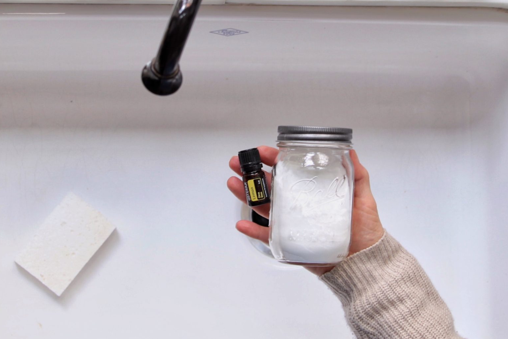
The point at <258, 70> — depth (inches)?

Estimated at 35.2 in.

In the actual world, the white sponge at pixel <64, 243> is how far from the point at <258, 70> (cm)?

About 32.6 cm.

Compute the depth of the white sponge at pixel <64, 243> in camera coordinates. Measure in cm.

It's 87.8 cm away.

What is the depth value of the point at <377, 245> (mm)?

741 mm from the camera.

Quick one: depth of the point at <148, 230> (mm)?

Around 891 mm.

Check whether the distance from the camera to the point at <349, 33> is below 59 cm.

no

